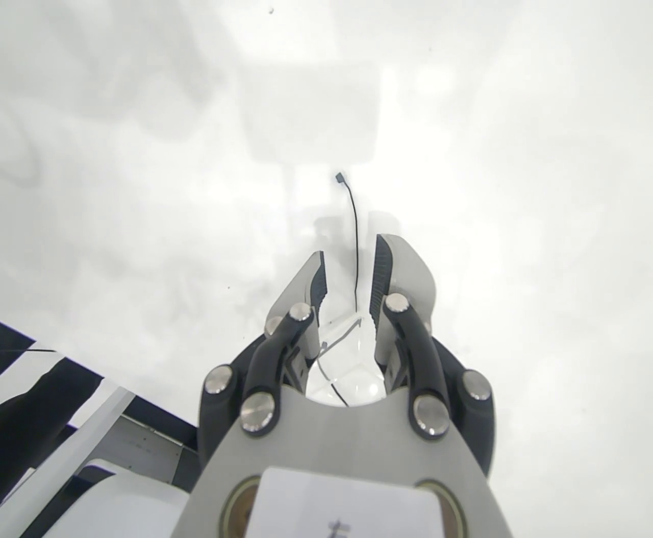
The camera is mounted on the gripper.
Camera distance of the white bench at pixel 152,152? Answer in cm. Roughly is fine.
13 cm.
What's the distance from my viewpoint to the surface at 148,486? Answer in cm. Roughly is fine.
The camera is 27 cm from the surface at 148,486.
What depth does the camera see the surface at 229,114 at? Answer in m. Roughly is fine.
Roughly 0.12 m from the viewpoint.
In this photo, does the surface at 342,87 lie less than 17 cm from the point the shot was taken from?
Yes.
